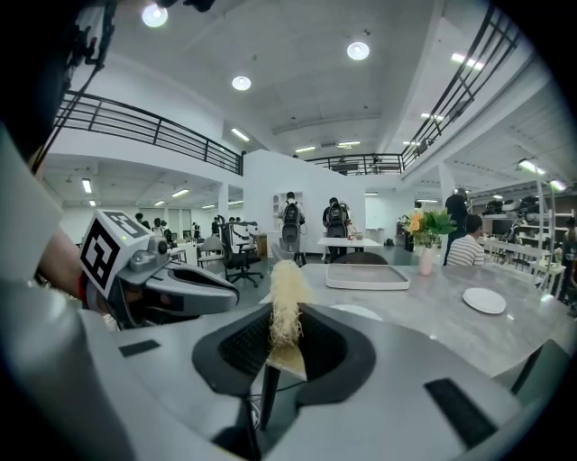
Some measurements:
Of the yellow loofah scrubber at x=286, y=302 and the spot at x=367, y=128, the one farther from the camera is the spot at x=367, y=128.
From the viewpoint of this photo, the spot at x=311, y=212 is 366 cm away.
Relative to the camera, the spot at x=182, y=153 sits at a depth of 254 cm.
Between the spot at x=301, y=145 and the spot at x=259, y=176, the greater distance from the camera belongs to the spot at x=301, y=145.
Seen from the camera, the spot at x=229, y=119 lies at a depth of 356 cm.
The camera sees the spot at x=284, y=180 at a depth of 387 cm.
